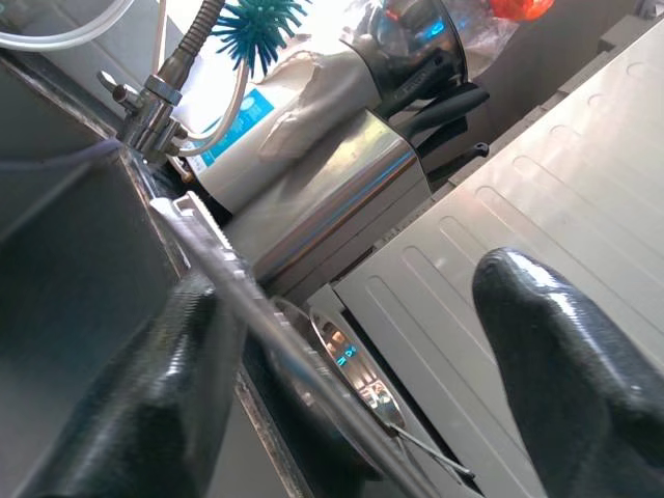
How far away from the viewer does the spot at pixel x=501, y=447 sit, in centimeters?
56.4 cm.
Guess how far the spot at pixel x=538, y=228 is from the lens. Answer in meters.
0.649 m.
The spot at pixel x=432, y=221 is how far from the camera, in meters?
0.706 m.
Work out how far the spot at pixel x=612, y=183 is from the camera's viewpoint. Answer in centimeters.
63.9 cm.
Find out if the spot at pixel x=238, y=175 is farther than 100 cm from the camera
No.
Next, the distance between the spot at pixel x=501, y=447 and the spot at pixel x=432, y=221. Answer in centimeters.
35.8 cm.
